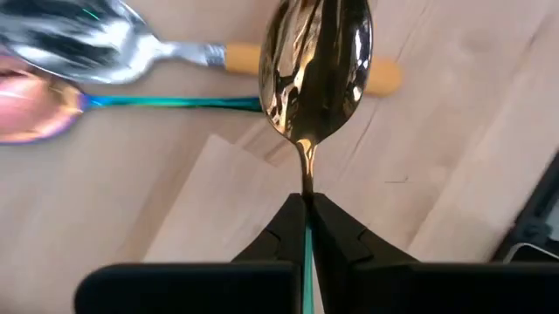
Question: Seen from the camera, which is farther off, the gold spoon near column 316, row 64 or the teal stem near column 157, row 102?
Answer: The teal stem.

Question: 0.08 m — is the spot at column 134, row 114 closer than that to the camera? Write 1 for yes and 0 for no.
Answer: 0

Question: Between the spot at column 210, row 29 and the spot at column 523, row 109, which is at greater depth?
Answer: The spot at column 523, row 109.

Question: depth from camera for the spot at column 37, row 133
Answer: 0.137 m.

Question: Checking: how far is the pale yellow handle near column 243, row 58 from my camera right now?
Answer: 0.150 m.

